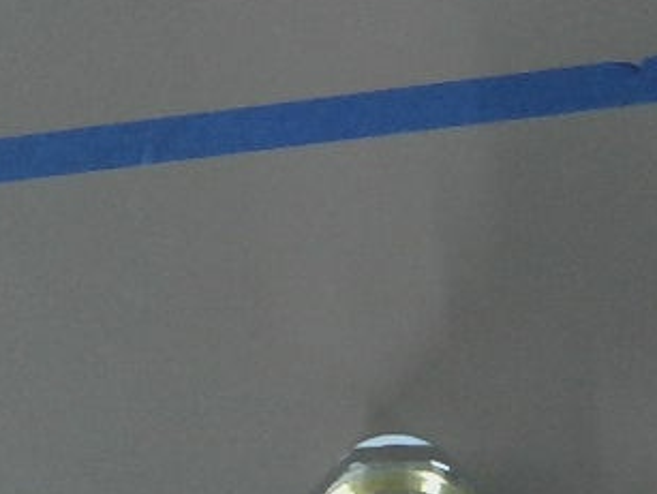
Measured from the camera, pixel <191, 379> is 226 millimetres away.
Along the camera's viewing axis, pixel <322, 197> is 221 millimetres out.
The camera sees pixel <313, 371> at a depth of 225 millimetres.
From the viewpoint of this photo, pixel <56, 371> is 227 millimetres away.
Pixel <529, 240> appears at a camera distance of 220 millimetres.
The photo places pixel <157, 450> at a depth of 228 millimetres.
From where the picture was taken, pixel <249, 270> is about 223 millimetres away.
